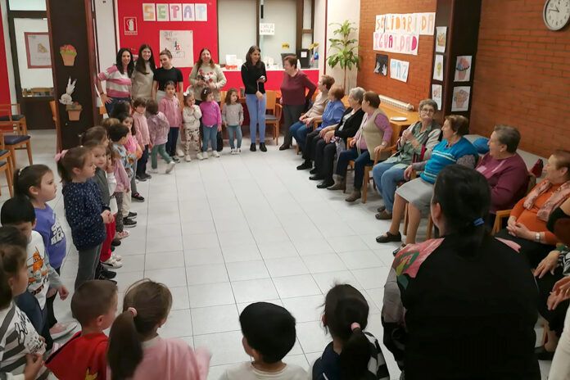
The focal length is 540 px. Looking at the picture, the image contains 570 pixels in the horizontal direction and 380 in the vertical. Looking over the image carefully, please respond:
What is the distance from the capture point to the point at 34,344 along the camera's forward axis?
7.23 feet

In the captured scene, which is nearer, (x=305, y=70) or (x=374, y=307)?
(x=374, y=307)

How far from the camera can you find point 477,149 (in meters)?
4.98

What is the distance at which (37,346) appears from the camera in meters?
2.23

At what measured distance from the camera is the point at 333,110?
7.32m

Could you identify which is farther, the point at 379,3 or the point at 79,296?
the point at 379,3

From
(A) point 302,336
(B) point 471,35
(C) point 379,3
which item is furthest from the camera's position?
(C) point 379,3

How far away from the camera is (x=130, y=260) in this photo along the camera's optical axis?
15.4ft

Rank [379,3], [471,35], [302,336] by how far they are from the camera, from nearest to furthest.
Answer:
[302,336]
[471,35]
[379,3]

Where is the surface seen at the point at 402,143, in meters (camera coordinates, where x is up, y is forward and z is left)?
(0.49, 5.76, -1.26)

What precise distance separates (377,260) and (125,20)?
23.8 feet

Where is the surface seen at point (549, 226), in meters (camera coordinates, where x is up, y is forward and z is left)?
(-0.24, 3.53, -1.73)

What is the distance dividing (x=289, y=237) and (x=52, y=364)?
3.23 meters

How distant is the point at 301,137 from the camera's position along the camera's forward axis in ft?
26.0

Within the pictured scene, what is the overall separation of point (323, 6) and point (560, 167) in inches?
290

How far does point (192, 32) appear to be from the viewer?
10086 millimetres

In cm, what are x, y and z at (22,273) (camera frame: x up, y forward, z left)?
(-34, 217, 106)

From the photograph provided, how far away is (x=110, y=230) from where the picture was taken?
4328mm

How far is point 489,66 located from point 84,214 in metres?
4.55

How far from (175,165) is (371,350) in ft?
20.7

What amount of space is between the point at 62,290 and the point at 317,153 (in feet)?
14.8

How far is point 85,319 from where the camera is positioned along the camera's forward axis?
2.25 m
